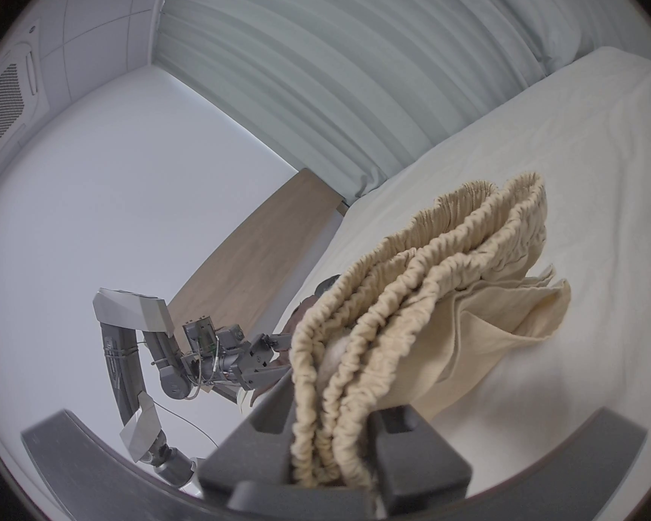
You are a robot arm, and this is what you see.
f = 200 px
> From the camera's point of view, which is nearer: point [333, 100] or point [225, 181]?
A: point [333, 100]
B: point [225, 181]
A
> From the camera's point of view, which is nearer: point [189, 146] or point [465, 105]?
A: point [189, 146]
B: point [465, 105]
B
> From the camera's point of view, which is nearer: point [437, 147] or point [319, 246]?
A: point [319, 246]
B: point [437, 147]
B
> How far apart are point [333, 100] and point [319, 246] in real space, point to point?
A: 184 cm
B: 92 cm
B
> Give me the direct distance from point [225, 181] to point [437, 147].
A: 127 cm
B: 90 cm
A
